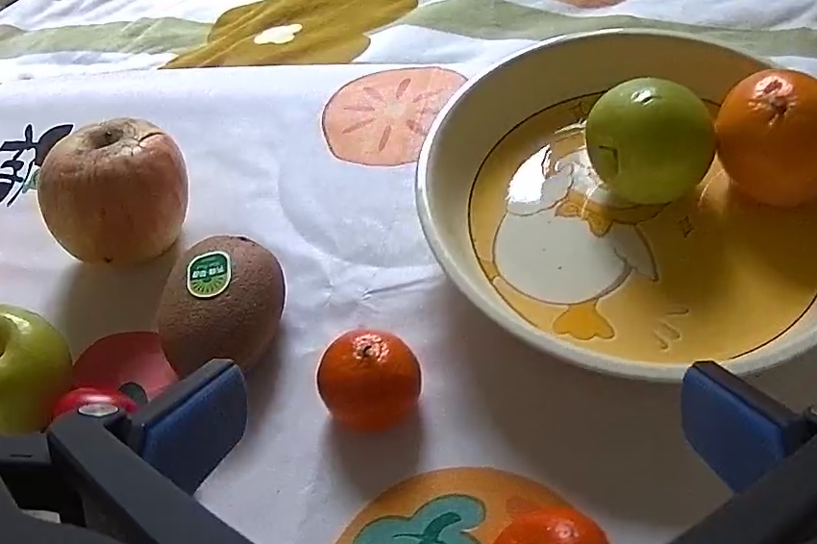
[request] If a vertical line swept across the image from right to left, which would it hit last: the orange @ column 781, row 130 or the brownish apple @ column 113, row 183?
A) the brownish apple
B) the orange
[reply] A
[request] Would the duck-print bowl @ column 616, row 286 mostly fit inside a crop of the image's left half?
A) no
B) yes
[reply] A
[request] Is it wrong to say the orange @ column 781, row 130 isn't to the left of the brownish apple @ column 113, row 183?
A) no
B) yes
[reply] A
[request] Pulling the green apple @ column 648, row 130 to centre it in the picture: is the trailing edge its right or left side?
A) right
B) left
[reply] A
